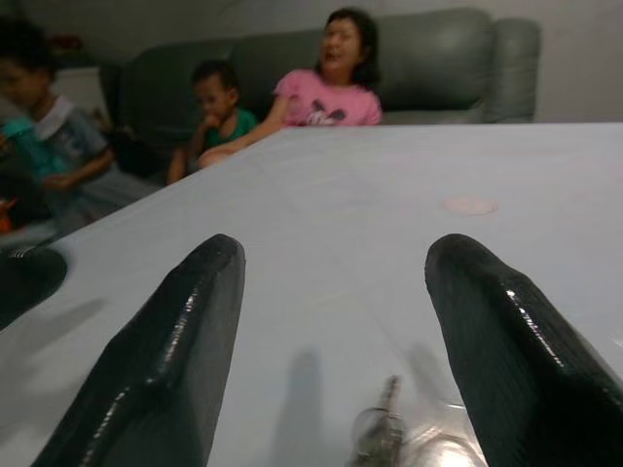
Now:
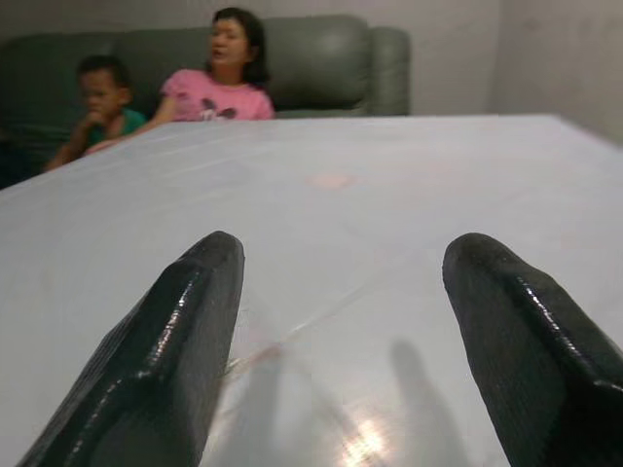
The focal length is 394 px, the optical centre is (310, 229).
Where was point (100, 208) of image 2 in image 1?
[234, 222]
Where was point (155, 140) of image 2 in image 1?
[275, 147]
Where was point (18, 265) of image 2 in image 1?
hidden
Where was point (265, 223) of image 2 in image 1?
[406, 252]
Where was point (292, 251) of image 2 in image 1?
hidden
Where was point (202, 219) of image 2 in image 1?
[337, 242]
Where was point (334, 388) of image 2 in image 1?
out of view
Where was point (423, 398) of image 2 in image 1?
out of view
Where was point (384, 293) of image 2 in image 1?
hidden
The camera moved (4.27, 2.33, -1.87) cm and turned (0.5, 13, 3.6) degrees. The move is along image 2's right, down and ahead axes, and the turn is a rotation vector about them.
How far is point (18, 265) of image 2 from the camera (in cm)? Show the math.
Same point in image 1: hidden, so can't triangulate
Depth ≈ 28.2 cm
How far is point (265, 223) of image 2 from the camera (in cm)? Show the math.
Same point in image 1: (406, 252)
Lens distortion: small
Corrected for the turn = (406, 252) rotated by (-0.5, -13, -3.6) degrees = (316, 252)
Parallax in x = 316 - 265 = 51 px
Pixels from centre = 316 - 310 = 6 px
Depth = (focal length × move right - pixels from centre × move ahead) / parallax = (394 × 4.27 - 6 × (-1.87)) / 51 = (1682.38 - (-11.22)) / 51 = 1693.6 / 51 = 33.2 cm
